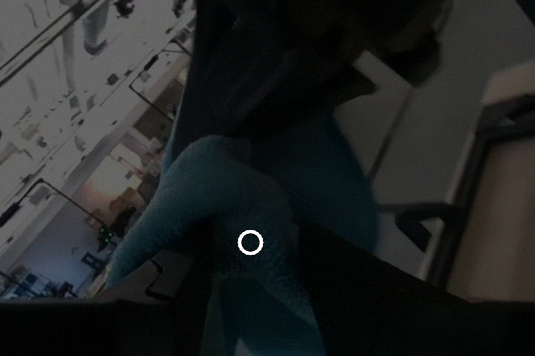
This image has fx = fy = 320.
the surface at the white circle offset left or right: 5 mm to the left.
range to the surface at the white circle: 95 mm.
